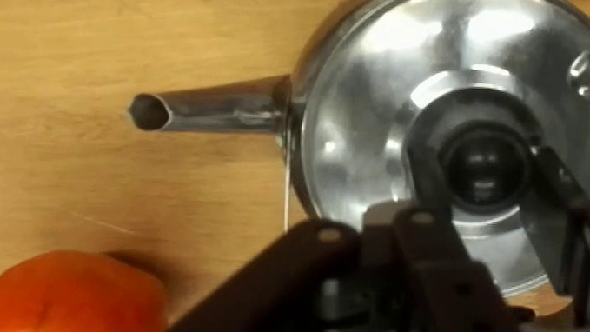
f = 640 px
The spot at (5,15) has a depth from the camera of 10.7 inches.
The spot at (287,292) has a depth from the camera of 4.1 inches.
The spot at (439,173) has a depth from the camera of 5.9 inches.
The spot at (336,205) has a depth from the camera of 7.2 inches.
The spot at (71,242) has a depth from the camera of 11.9 inches.
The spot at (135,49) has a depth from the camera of 10.6 inches.
